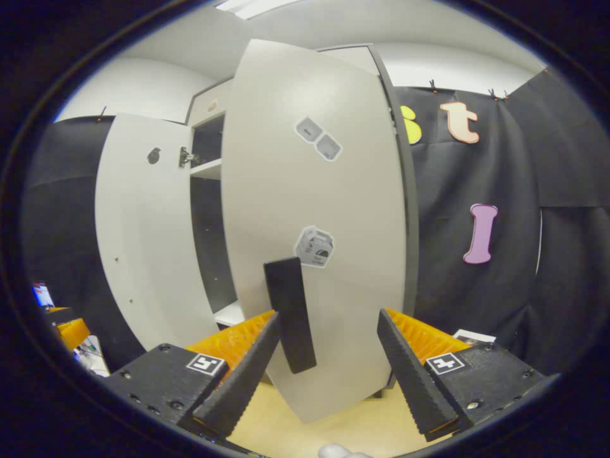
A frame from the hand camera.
Question: Give me the range from the camera to the spot at pixel <185, 176>. Use a full sentence.
Answer: The camera sees the spot at pixel <185, 176> at a depth of 43.9 centimeters.

Question: Can you tell if the spot at pixel <224, 345> is more than 4 centimeters away from the camera?
Answer: Yes.

Question: How much more distant than the spot at pixel <360, 219> is the spot at pixel <189, 141>? Use a full sentence.
Answer: The spot at pixel <189, 141> is farther from the camera than the spot at pixel <360, 219> by 16.2 centimeters.

